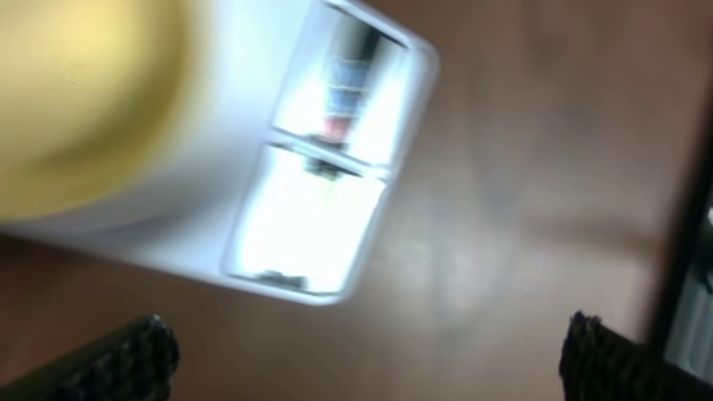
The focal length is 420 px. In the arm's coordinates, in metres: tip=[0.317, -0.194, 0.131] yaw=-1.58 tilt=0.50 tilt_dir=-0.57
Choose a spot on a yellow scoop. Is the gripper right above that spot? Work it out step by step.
Yellow scoop: at (76, 45)
Spot straight below the gripper: (302, 253)
Error right in the picture ≈ -0.089 m
Error up in the picture ≈ 0.087 m
Picture right, in the arm's axes = (cos(yaw), sin(yaw)) = (cos(-1.58), sin(-1.58)) = (-0.009, -1.000)
Picture up, in the arm's axes = (-sin(yaw), cos(yaw)) = (1.000, -0.009)
Move = error right × picture right + error up × picture up = -0.089 × (-0.009, -1.000) + 0.087 × (1.000, -0.009) = (0.088, 0.088) m
New position = tip + move = (0.317, -0.194) + (0.088, 0.088) = (0.405, -0.106) m
Length of the move = √(0.088² + 0.088²) = 0.124 m
Lined up (within 0.02 m)? 0.124 ≥ 0.02, so no
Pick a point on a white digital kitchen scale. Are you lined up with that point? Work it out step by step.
White digital kitchen scale: at (327, 86)
Spot straight below the gripper: (302, 253)
Error right in the picture ≈ 0.012 m
Error up in the picture ≈ 0.085 m
Picture right, in the arm's axes = (cos(yaw), sin(yaw)) = (cos(-1.58), sin(-1.58)) = (-0.009, -1.000)
Picture up, in the arm's axes = (-sin(yaw), cos(yaw)) = (1.000, -0.009)
Move = error right × picture right + error up × picture up = 0.012 × (-0.009, -1.000) + 0.085 × (1.000, -0.009) = (0.085, -0.013) m
New position = tip + move = (0.317, -0.194) + (0.085, -0.013) = (0.402, -0.207) m
Length of the move = √(0.085² + (-0.013)²) = 0.086 m
Lined up (within 0.02 m)? 0.086 ≥ 0.02, so no
